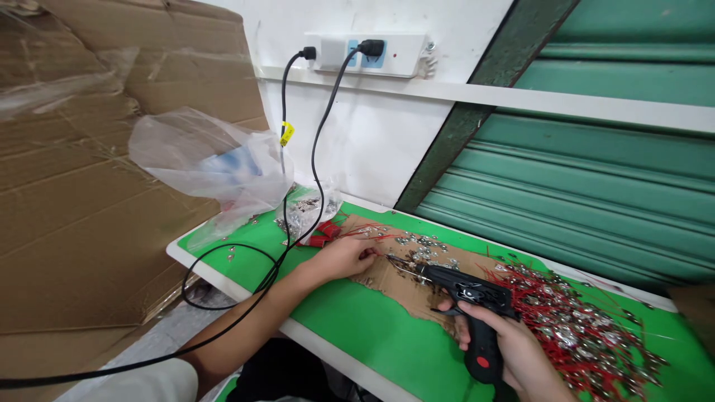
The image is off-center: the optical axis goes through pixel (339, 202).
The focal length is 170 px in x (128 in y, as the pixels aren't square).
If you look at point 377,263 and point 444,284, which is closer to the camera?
point 444,284

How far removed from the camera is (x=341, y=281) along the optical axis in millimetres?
329

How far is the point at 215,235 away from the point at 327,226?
262 mm

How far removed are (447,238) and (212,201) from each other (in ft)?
1.95

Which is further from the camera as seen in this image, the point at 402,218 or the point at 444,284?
the point at 402,218

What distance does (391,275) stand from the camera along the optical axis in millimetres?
341

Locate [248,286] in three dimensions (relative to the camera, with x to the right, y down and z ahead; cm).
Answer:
(-16.9, 20.7, 32.3)

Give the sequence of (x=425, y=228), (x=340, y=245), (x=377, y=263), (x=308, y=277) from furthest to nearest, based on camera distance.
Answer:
1. (x=425, y=228)
2. (x=377, y=263)
3. (x=340, y=245)
4. (x=308, y=277)

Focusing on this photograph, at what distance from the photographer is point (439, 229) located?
1.444 feet

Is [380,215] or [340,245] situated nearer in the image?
[340,245]

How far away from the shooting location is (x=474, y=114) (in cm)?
26.5

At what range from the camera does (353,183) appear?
51.2 centimetres

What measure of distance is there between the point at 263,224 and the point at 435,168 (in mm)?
429

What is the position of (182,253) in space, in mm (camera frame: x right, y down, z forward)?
(-339, 148, 377)

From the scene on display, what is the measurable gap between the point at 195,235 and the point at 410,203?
54.5 centimetres

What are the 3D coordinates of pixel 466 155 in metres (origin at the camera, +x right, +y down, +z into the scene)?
(0.244, -0.120, 0.335)

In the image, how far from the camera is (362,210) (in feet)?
1.56

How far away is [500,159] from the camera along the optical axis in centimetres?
32.0

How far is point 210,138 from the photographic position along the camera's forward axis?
0.35 metres

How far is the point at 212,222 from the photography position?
0.42m

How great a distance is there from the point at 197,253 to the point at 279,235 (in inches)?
6.87

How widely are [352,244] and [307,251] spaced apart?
0.424 ft

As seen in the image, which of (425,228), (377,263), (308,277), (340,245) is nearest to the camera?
(308,277)
